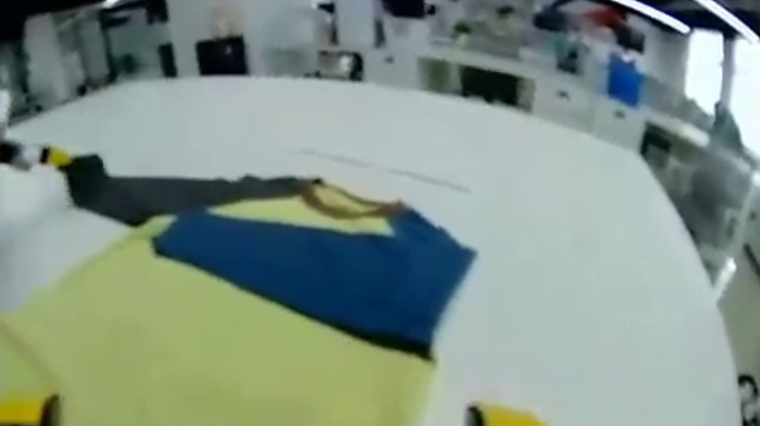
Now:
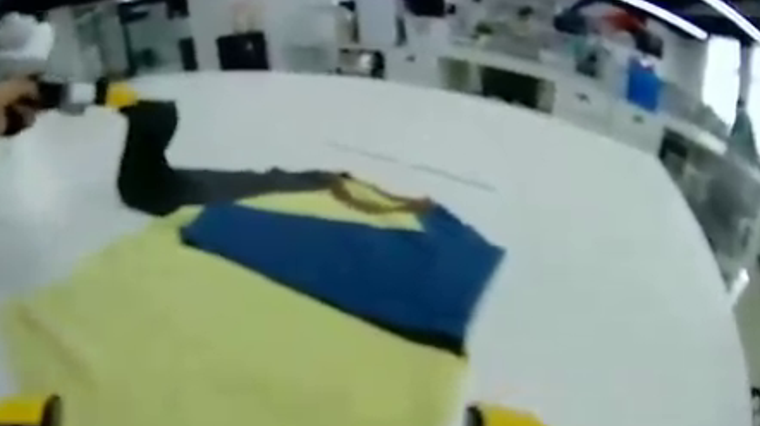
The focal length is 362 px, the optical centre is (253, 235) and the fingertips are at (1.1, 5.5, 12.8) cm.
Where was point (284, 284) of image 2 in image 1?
[254, 292]
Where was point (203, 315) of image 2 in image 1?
[175, 324]
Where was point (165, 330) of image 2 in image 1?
[138, 341]
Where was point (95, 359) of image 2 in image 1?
[72, 371]
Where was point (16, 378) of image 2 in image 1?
out of view
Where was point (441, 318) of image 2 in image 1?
[410, 323]
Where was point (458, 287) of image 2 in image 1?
[428, 291]
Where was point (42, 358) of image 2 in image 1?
[21, 371]
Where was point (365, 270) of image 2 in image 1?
[335, 276]
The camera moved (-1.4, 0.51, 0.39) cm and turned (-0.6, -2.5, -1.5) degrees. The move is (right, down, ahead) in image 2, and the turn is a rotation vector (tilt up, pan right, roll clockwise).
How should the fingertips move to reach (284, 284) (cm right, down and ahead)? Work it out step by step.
Match in image 1: (254, 292)
Lens distortion: small
Corrected for the turn = (254, 292) rotated by (0.6, 2.5, 1.5) degrees = (268, 288)
Disparity in x = 268 − 284 = -16 px
Pixels from centre = 268 − 253 = 15 px
Depth = (focal length × move right − pixels from centre × move ahead) ÷ disparity = (362 × (-1.4) − 15 × 0.39) ÷ (-16) = (-506.8 − 5.85) ÷ (-16) = -512.65 ÷ (-16) = 32.0 cm
Right of the camera = (x − centre x) × depth ÷ focal length = (284 − 253) × 32.0 ÷ 362 = 2.7 cm
Down from the camera = (y − centre y) × depth ÷ focal length = (284 − 235) × 32.0 ÷ 362 = 4.3 cm
From the fingertips = (right, down, depth) − fingertips = (2.7, 4.3, 32.0) − (1.1, 5.5, 12.8) = (1.6, -1.2, 19.2) cm
Would the fingertips close on that exact spot? no
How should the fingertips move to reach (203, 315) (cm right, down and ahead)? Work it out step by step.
Match in image 1: (175, 324)
Lens distortion: too large to triangulate
Depth by eye ≈ 29.2 cm
Right of the camera ≈ -4.1 cm
Down from the camera ≈ 6.6 cm
From the fingertips = (right, down, depth) − fingertips = (-4.1, 6.6, 29.2) − (1.1, 5.5, 12.8) = (-5.2, 1.1, 16.4) cm
Would the fingertips close on that exact spot? no
